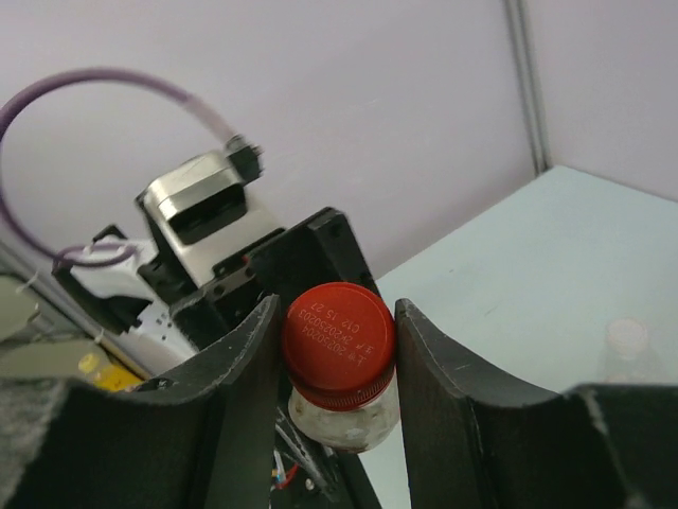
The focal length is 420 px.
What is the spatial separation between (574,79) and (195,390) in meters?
0.95

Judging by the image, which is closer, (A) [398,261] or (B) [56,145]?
(B) [56,145]

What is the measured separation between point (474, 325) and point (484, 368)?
0.67m

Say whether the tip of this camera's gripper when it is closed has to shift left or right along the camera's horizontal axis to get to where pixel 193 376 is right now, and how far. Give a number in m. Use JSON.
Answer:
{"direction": "left", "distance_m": 0.027}

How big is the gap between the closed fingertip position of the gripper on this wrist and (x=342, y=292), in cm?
1.0

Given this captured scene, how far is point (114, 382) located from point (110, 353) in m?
0.08

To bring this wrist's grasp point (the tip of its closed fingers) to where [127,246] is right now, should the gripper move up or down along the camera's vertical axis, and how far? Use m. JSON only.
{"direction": "up", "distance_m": 0.028}

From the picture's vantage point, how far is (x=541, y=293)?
699 millimetres

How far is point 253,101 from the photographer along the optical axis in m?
0.73

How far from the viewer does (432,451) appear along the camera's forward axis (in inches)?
2.85

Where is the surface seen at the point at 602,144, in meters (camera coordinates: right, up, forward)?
(0.524, 0.227, 0.830)

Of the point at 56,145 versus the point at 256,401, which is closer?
the point at 256,401

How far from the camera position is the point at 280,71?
721mm

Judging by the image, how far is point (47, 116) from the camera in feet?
2.04

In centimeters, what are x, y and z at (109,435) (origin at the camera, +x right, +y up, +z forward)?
(-2.2, -1.7, 3.9)

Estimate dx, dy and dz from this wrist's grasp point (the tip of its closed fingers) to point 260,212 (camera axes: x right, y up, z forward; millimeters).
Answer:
(-48, 43, 95)

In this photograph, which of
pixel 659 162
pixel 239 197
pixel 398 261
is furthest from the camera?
pixel 398 261

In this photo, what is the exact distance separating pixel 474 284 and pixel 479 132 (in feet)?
1.20

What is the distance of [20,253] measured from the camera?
26.89 inches

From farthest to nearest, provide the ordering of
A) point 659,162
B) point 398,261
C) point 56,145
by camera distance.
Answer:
point 398,261, point 659,162, point 56,145

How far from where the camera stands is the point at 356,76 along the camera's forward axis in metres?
0.77

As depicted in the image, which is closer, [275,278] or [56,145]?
[275,278]

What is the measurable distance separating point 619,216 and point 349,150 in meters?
0.52

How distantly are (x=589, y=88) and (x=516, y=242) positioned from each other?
1.050ft

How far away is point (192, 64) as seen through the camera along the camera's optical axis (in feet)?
2.19

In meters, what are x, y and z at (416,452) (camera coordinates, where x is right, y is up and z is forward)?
(0.016, -0.042, 0.088)

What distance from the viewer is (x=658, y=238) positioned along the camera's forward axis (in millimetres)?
679
